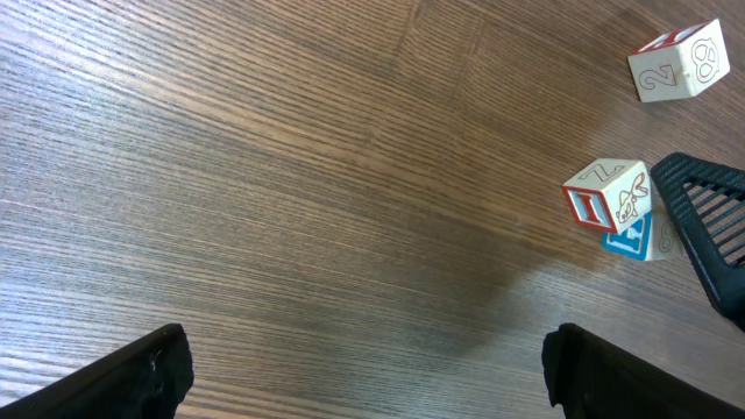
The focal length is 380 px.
* **end effector to the blue-sided cube near (626, 243) axial:** 11.8 cm
* **gripper tip distance to the pale wooden cube near (679, 64):** 22.1 cm
* **lateral correction for the blue-sided cube near (626, 243):** right
